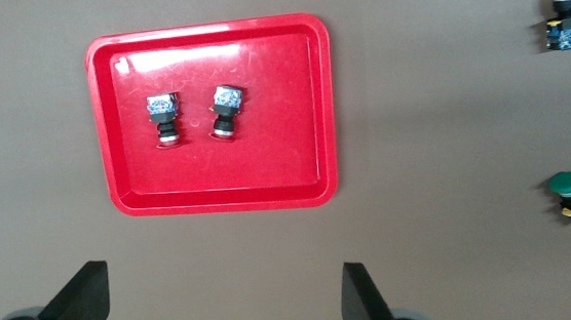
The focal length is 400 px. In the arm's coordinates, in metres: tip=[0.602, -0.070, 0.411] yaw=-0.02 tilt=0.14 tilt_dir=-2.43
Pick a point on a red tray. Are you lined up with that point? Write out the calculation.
Red tray: pixel (278, 165)
Spot straight below the gripper: (273, 127)
Gap right in the image ≈ 0.007 m
Gap up in the image ≈ -0.057 m
Image right, in the arm's axes = (cos(yaw), sin(yaw)) = (cos(-0.02), sin(-0.02)) = (1.000, -0.020)
Image up, in the arm's axes = (-sin(yaw), cos(yaw)) = (0.020, 1.000)
Move = gap right × image right + gap up × image up = 0.007 × (1.000, -0.020) + (-0.057) × (0.020, 1.000) = (0.006, -0.057) m
Target = tip + move = (0.602, -0.070) + (0.006, -0.057) = (0.608, -0.127) m
Distance to move = √(0.006² + (-0.057)²) = 0.057 m
Lined up (within 0.02 m)? 0.057 ≥ 0.02, so no
